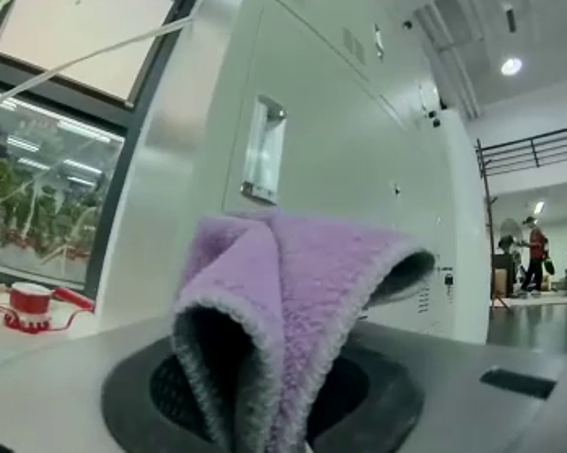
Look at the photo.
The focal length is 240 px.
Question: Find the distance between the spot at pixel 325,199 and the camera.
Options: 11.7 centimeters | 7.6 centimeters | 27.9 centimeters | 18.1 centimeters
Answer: 27.9 centimeters

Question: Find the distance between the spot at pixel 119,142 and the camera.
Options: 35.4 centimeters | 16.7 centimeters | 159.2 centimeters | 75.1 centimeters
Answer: 75.1 centimeters

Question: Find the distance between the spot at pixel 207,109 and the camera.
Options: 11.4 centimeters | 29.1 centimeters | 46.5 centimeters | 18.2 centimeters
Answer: 18.2 centimeters

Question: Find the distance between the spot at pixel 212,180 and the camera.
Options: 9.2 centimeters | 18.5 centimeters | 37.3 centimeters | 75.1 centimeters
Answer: 18.5 centimeters

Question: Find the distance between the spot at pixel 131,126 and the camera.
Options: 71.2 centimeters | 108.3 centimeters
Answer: 71.2 centimeters

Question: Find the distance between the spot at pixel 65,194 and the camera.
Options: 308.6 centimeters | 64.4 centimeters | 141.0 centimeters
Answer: 64.4 centimeters

